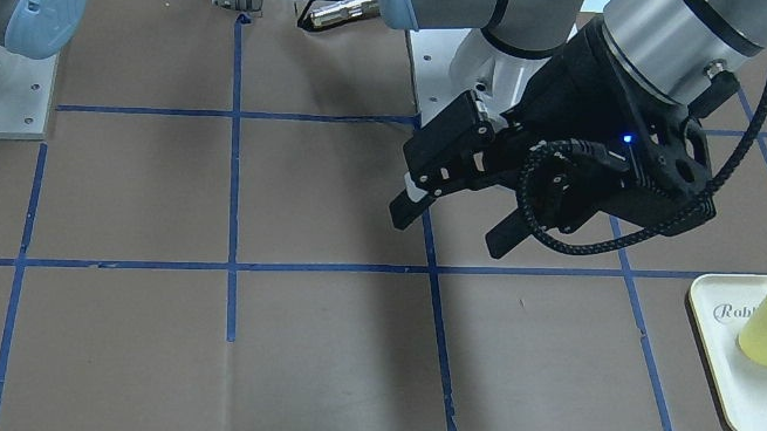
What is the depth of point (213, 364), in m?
0.902
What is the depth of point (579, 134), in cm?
46.7
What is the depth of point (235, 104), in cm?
109.8
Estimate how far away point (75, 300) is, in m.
0.937
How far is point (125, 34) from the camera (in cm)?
115.9
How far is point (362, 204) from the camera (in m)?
1.028
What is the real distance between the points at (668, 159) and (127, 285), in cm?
65.4
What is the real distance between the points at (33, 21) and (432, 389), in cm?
58.9
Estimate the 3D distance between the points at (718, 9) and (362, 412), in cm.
55.3
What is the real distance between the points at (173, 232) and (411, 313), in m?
0.303
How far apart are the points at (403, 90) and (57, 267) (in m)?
0.527
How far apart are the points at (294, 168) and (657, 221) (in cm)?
67.5
